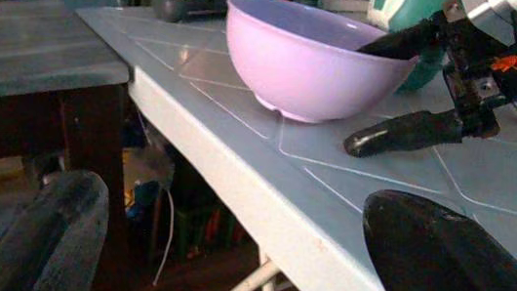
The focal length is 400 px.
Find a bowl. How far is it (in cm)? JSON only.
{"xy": [293, 52], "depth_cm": 24.0}
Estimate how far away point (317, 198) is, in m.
0.217
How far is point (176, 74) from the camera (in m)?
0.385
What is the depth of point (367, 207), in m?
0.101
